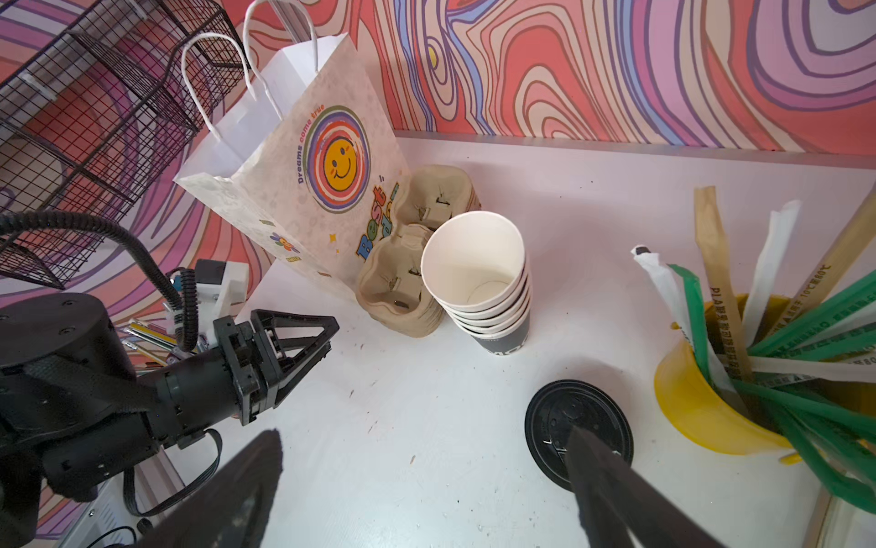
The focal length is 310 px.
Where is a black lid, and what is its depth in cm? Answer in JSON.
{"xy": [567, 404], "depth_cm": 31.1}
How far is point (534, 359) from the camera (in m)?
0.375
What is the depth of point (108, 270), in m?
0.483
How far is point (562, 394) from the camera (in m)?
0.315
